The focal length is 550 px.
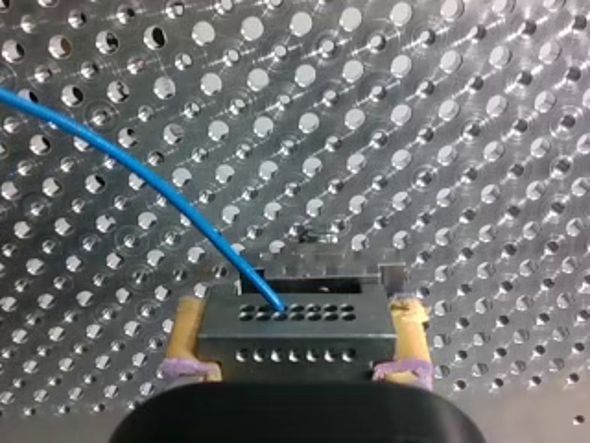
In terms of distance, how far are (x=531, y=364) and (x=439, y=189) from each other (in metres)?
0.13

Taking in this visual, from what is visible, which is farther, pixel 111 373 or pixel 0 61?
pixel 111 373

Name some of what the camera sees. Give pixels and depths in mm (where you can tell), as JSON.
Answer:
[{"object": "perforated desk", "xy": [496, 139], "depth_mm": 280}, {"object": "connector", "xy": [295, 344]}, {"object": "blue cable", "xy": [85, 139]}]

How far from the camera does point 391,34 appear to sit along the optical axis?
0.26 meters

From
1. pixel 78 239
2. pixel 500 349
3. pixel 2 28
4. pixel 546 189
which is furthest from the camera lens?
pixel 500 349

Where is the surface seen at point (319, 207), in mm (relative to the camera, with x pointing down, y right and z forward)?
(-8, 14, 302)

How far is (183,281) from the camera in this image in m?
0.32

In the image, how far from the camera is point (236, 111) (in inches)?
11.01

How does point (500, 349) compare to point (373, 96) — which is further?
point (500, 349)

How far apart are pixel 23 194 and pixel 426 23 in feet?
0.74

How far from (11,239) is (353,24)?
0.22m

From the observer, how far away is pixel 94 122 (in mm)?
284

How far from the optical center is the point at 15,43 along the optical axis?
0.27m

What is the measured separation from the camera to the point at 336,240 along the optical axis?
12.00 inches

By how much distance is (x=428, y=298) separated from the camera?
0.32m

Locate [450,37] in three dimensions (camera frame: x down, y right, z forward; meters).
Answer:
(-0.085, 0.072, 0.260)

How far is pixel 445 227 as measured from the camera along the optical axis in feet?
1.00

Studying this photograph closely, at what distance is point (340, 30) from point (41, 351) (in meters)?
0.26
